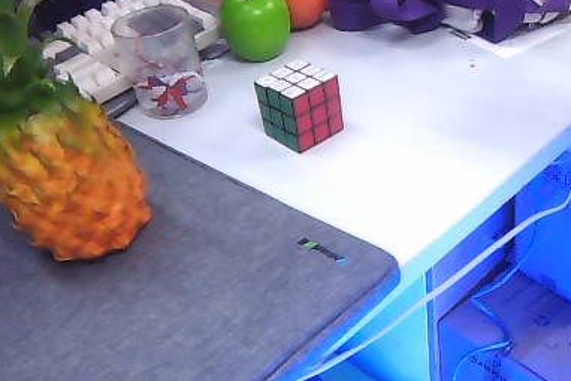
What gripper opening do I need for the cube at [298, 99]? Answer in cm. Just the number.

7.9

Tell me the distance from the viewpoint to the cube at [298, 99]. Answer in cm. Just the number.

61.4

